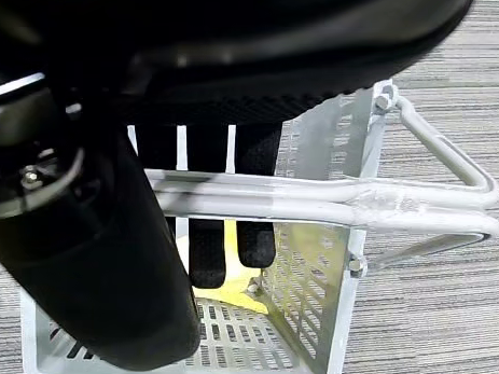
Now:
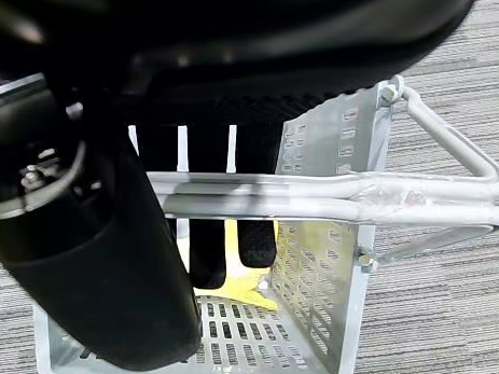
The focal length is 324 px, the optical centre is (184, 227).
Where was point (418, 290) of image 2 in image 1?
[378, 301]
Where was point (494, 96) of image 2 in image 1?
[462, 119]
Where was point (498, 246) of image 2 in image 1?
[453, 263]
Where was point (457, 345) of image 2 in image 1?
[407, 357]
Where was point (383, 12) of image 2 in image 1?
on the gripper
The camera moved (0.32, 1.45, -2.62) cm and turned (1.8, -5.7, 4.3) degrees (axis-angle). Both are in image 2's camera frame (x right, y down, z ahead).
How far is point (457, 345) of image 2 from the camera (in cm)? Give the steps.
Match in image 1: (407, 357)
Lens distortion: small
Without the rotation = (407, 357) rotated by (-1.8, 5.7, -4.3) degrees = (472, 360)
Disparity in x = 472 − 457 = 15 px
Pixels from centre = 472 − 184 = 288 px
Depth = (focal length × move right − pixels from centre × move ahead) / disparity = (324 × 0.32 − 288 × (-2.62)) / 15 = (103.68 − (-754.56)) / 15 = 858.24 / 15 = 57.2 cm
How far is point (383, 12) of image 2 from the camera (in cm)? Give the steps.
Match in image 1: it moves with the camera, so can't triangulate
Depth by eye ≈ 4.7 cm
